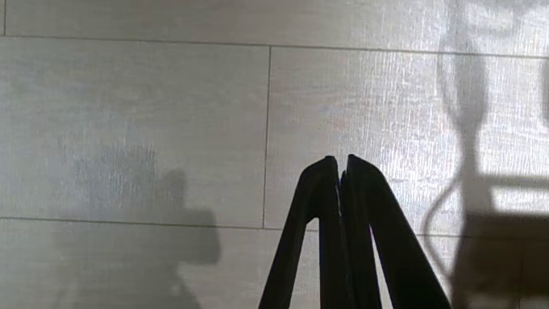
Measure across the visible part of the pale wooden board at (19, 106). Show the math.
Real size ≈ 18.9 cm
Edge pixels: (16, 215), (22, 38)
Apparent size = √((22 - 16)² + (215 - 38)²) = 177 px
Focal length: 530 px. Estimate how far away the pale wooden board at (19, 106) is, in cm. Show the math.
Distance from the camera = focal length × real size / apparent size = 530 × 18.9 / 177 = 56.6 cm
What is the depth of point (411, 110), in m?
0.559
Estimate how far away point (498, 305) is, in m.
0.568
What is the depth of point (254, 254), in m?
0.565
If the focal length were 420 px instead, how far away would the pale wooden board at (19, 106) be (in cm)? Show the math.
Distance from the camera = focal length × real size / apparent size = 420 × 18.9 / 177 = 44.8 cm
